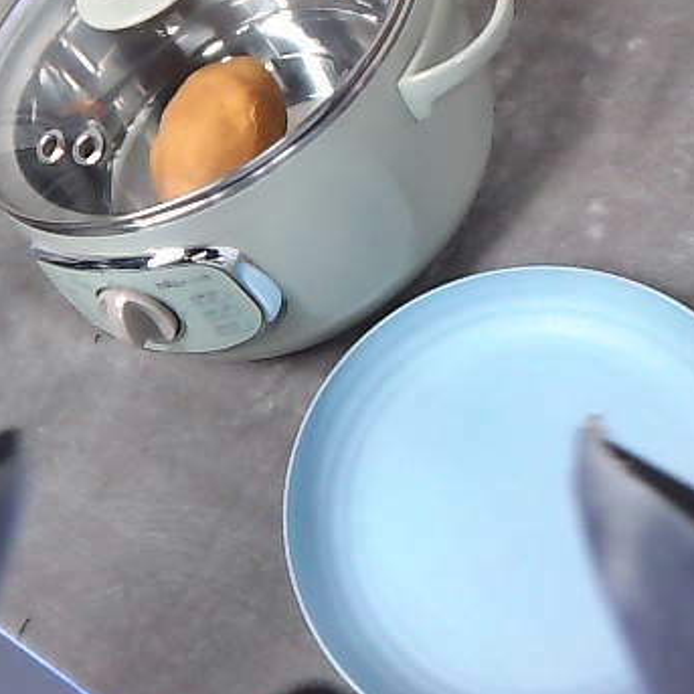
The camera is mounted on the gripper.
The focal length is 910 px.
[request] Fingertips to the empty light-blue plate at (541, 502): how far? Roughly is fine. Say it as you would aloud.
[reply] twenty-seven centimetres
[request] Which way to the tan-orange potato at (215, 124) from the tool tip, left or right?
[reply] left
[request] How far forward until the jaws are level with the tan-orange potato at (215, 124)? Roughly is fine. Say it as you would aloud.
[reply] thirty-one centimetres
